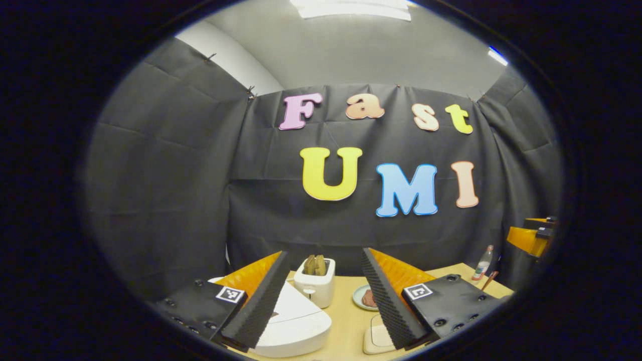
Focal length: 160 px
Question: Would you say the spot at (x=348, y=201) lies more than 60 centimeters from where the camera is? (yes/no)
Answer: yes

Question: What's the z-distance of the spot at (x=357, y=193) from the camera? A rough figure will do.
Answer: Roughly 87 centimeters.

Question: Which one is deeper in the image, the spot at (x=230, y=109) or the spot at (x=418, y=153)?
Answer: The spot at (x=230, y=109) is deeper.

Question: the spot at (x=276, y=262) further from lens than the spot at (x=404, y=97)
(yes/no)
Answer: no

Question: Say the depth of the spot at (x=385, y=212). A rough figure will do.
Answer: The depth is 81 centimeters.

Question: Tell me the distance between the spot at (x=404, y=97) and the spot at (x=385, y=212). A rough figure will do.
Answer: 92 centimeters

